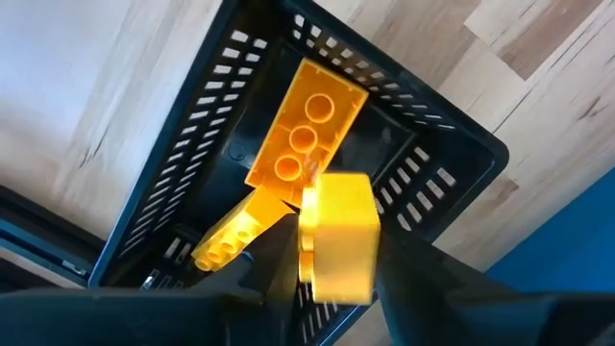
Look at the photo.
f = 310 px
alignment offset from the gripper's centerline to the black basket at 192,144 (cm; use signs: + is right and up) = (-6.2, 2.2)
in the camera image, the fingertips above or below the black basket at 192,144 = below
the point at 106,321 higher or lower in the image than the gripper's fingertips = lower
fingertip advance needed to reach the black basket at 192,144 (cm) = 3.7
